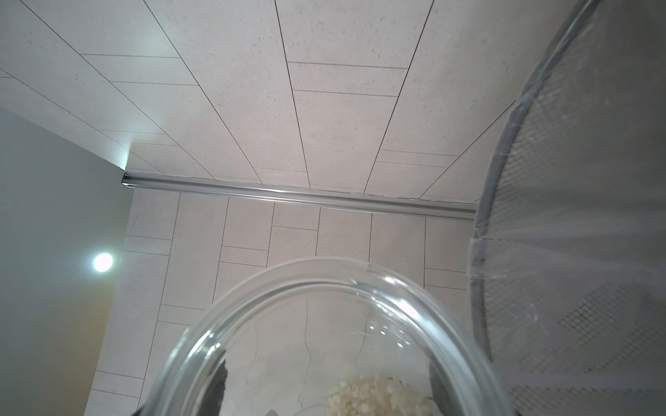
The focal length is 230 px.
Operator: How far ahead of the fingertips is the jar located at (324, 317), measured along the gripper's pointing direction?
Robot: 12 mm
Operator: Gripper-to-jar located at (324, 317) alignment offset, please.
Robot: 0 mm right / 6 mm up
